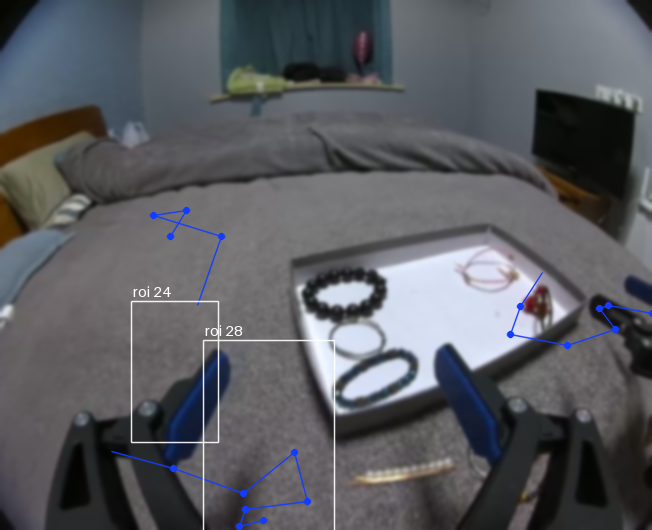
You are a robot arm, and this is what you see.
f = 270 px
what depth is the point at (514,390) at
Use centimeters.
16.1

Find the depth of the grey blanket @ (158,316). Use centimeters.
27.6

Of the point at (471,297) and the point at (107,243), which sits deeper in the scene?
point at (107,243)

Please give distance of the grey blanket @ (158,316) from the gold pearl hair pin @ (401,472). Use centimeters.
29.8

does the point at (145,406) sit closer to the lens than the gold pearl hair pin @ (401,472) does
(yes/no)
Yes.

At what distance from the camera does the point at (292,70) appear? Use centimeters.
186.0

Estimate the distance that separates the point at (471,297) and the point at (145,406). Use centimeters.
29.7

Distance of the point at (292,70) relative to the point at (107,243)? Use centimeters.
214.0

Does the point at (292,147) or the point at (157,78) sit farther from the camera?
point at (157,78)

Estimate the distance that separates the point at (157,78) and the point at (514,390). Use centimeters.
276.5

